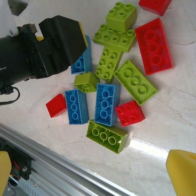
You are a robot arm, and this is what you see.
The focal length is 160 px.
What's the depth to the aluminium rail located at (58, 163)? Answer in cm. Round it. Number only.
36

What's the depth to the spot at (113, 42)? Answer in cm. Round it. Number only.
23

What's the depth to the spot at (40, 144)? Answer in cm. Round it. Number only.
39

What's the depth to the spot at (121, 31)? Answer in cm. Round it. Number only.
23

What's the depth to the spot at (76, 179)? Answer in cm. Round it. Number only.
33

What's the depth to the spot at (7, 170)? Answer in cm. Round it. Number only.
9

